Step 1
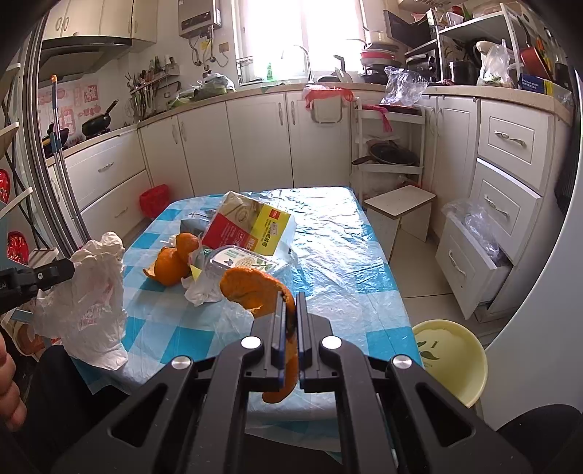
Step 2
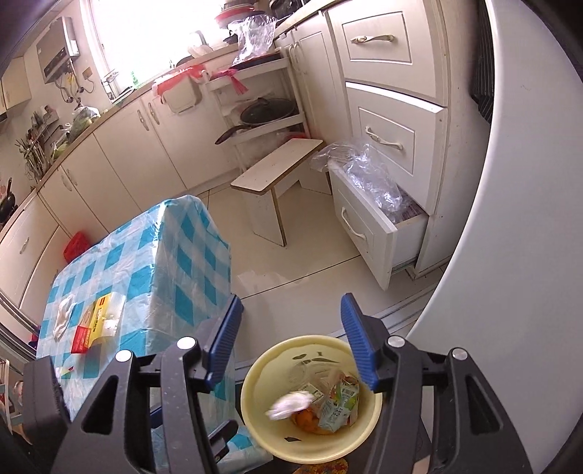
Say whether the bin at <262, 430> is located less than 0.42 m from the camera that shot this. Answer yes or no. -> Yes.
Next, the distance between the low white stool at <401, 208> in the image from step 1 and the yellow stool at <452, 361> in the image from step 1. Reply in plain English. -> The distance separating the low white stool at <401, 208> in the image from step 1 and the yellow stool at <452, 361> in the image from step 1 is roughly 0.599 m.
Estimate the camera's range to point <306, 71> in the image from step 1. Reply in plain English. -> The z-distance from the camera to point <306, 71> in the image from step 1 is 1.351 m.
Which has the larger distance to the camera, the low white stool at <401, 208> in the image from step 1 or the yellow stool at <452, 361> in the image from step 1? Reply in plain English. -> When the low white stool at <401, 208> in the image from step 1 and the yellow stool at <452, 361> in the image from step 1 are compared by camera distance, the farther is the low white stool.
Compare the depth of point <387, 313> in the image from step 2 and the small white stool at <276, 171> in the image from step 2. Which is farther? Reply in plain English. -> Between point <387, 313> in the image from step 2 and the small white stool at <276, 171> in the image from step 2, the greater distance from the camera belongs to the small white stool at <276, 171> in the image from step 2.
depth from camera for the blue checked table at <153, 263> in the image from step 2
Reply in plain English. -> As far as I can tell, the blue checked table at <153, 263> in the image from step 2 is 0.299 m from the camera.
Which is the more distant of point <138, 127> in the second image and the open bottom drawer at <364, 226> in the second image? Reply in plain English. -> In terms of distance to the camera, between point <138, 127> in the second image and the open bottom drawer at <364, 226> in the second image the larger belongs to point <138, 127> in the second image.
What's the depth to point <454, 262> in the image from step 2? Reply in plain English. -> Point <454, 262> in the image from step 2 lies at roughly 0.165 m from the camera.
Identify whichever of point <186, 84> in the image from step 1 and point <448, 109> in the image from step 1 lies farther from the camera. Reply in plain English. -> When point <186, 84> in the image from step 1 and point <448, 109> in the image from step 1 are compared by camera distance, the farther is point <186, 84> in the image from step 1.
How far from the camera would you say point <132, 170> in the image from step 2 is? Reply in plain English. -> The range from the camera to point <132, 170> in the image from step 2 is 1.042 m.
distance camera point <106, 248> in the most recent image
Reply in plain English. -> The range from the camera to point <106, 248> in the most recent image is 0.383 m.
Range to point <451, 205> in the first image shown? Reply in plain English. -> The distance between the lens and point <451, 205> in the first image shown is 0.624 m.
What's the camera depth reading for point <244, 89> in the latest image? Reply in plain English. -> Along the camera's viewing axis, point <244, 89> in the latest image is 0.715 m out.
